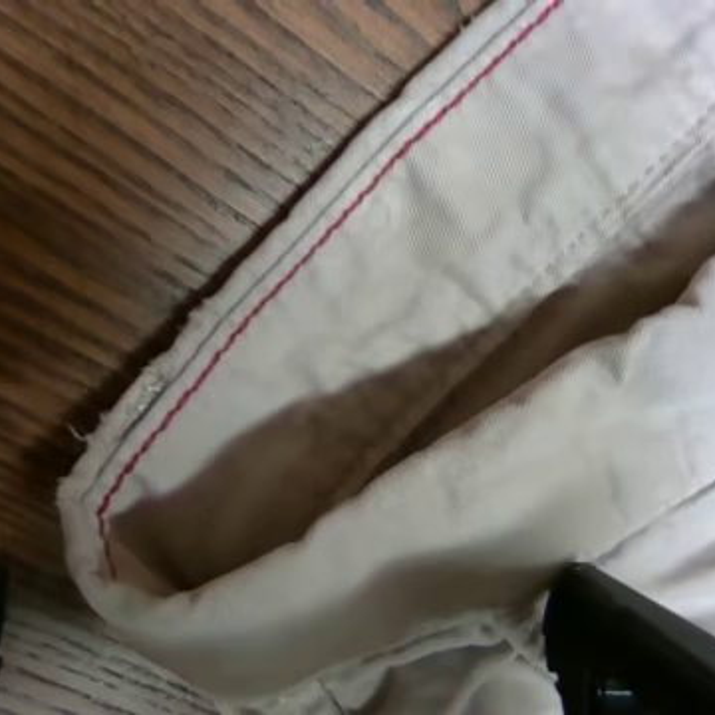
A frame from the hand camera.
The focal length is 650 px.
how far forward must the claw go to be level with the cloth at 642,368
Estimated 0.5 in.

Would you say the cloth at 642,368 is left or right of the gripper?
Hmm, right.

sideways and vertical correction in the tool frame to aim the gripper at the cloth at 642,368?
It's 2.1 in right and 1.2 in up in the gripper's frame.

